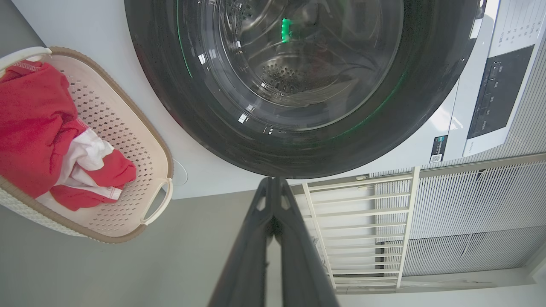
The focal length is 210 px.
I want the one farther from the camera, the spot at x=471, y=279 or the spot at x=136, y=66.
The spot at x=471, y=279
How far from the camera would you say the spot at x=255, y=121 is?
40.9 centimeters
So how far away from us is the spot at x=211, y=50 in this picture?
34.9 centimeters
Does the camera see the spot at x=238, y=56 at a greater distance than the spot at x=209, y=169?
No
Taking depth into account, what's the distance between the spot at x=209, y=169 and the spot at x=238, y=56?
23.8 centimeters
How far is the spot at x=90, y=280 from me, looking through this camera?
38.5 centimeters
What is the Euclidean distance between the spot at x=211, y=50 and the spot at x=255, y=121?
14.3 centimeters
